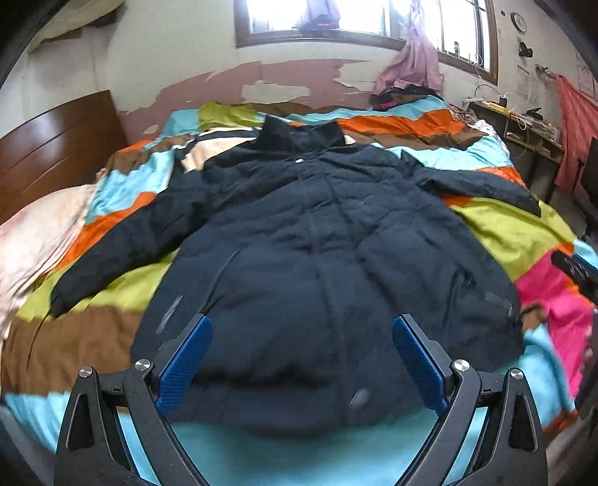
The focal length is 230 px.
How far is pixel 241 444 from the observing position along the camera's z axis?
0.11 meters

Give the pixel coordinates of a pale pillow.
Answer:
(29, 239)

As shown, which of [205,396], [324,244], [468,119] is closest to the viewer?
[205,396]

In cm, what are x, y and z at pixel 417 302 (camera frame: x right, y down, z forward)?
(12.1, 5.2, 21.0)

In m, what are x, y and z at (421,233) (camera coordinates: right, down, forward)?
(0.181, -0.027, 0.308)

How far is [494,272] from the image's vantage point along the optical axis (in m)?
0.23

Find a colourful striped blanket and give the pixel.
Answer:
[497, 232]

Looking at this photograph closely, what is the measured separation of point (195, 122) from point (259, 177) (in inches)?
28.15

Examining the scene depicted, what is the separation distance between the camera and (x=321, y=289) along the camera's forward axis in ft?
0.74

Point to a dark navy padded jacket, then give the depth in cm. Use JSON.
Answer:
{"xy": [318, 254], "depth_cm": 30.4}

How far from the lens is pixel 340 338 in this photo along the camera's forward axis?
0.573ft

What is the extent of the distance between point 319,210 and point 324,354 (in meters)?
0.27

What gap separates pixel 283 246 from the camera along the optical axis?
1.088ft

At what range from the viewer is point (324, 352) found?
0.526 feet

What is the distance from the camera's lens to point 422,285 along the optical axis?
0.22 m

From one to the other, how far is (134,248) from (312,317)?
0.35 m

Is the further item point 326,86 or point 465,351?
point 326,86

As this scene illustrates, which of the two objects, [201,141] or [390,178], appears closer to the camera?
[390,178]

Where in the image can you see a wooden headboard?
(52, 149)

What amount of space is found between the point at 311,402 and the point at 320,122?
3.231 ft

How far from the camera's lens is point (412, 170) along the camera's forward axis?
17.63 inches
